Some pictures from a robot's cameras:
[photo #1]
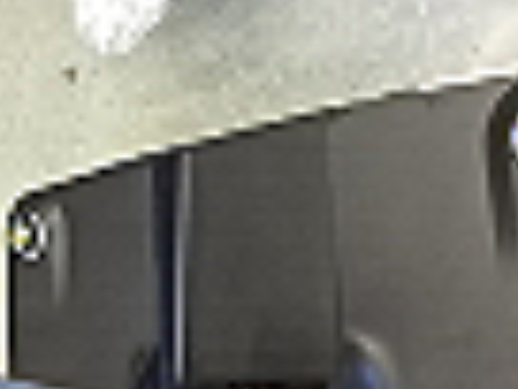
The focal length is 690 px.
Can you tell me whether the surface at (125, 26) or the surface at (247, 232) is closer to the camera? the surface at (247, 232)
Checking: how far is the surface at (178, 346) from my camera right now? 65.5 centimeters
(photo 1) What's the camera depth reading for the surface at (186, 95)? 95.5 centimeters
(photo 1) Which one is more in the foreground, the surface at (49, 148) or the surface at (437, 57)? the surface at (437, 57)
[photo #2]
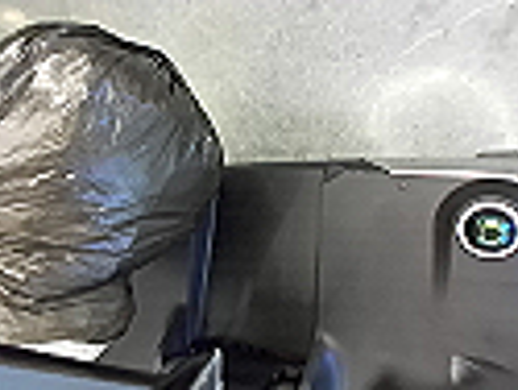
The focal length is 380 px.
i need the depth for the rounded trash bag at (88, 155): 32.8 centimeters
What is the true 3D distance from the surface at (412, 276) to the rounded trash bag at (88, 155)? 32.3 centimeters
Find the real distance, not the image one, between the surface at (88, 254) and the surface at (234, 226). 22.3 centimeters
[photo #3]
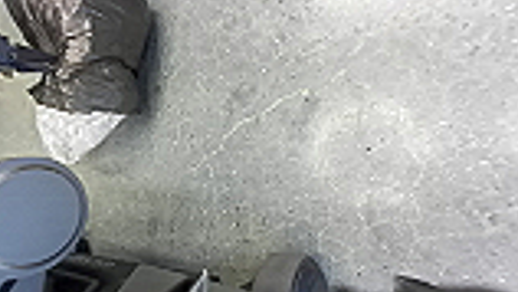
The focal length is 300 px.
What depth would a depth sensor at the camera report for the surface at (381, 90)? 40.5 centimeters
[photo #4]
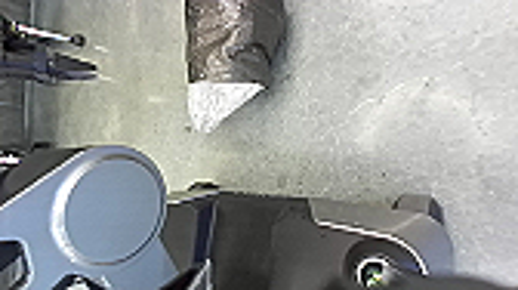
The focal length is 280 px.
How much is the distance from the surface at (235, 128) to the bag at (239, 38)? 30.5 centimeters
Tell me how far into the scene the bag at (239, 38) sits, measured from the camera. 62.2 centimeters
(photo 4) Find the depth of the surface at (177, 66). 103.6 centimeters
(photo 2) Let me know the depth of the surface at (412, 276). 36.9 centimeters
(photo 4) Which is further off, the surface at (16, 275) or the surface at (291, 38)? the surface at (291, 38)
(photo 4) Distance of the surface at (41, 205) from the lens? 24.5 centimeters
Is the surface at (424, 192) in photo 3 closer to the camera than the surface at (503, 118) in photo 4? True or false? true
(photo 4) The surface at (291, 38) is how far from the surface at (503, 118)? 49.7 centimeters
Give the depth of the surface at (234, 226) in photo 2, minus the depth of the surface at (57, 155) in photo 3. -8.7 centimeters
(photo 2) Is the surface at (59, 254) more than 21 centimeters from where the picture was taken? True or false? true
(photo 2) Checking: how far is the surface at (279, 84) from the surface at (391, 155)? 26.1 centimeters
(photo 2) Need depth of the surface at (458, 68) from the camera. 58.4 centimeters
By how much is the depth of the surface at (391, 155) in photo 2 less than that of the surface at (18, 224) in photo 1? 10.0 centimeters
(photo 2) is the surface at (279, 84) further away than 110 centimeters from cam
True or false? false
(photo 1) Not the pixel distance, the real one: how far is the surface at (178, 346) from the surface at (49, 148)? 56.0 centimeters
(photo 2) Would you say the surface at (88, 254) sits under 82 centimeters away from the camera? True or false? true
